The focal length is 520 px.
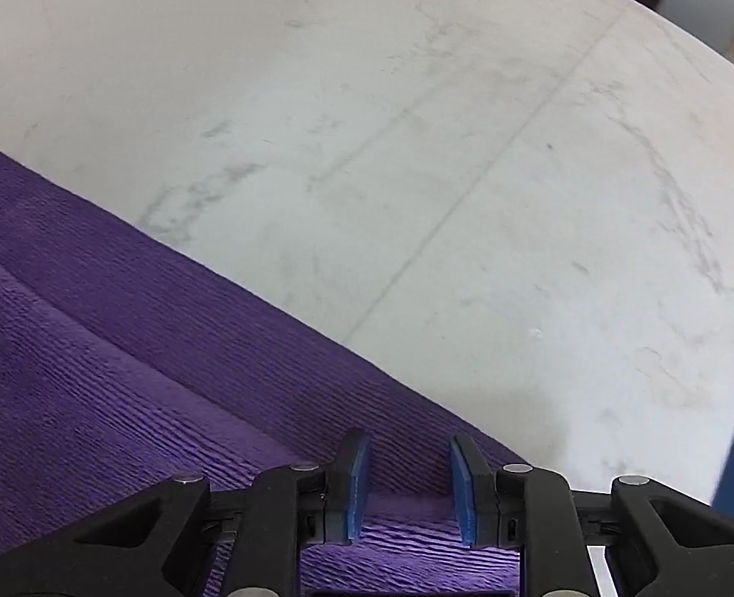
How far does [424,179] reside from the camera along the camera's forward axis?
223mm

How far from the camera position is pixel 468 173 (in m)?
0.227

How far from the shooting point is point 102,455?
0.478 feet

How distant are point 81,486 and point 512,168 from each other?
0.706ft

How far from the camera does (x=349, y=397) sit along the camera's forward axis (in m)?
0.167

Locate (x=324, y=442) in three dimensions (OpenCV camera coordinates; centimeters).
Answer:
(-1.3, 4.1, 15.0)

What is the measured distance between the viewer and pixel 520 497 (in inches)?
3.51

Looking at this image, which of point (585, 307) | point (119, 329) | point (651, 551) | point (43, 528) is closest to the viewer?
point (651, 551)

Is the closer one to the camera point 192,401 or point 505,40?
point 192,401

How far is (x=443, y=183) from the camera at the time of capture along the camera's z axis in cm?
22.3

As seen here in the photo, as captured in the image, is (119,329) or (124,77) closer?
(119,329)

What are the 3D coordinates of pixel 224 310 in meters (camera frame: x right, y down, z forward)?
(-0.051, 0.004, 0.184)

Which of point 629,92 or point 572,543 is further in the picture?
point 629,92

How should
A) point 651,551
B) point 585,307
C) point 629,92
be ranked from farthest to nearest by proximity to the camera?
point 629,92 > point 585,307 > point 651,551

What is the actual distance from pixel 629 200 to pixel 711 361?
0.087 metres

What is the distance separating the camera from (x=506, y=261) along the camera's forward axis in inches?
8.13

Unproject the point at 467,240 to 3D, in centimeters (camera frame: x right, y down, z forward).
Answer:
(4.0, -2.3, 21.0)

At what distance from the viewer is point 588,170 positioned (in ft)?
0.777

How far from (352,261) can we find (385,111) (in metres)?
0.086

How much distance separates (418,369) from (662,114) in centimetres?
22.5

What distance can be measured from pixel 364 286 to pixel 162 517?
5.19 inches

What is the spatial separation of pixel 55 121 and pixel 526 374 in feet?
0.819

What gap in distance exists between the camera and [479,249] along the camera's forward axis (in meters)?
0.208
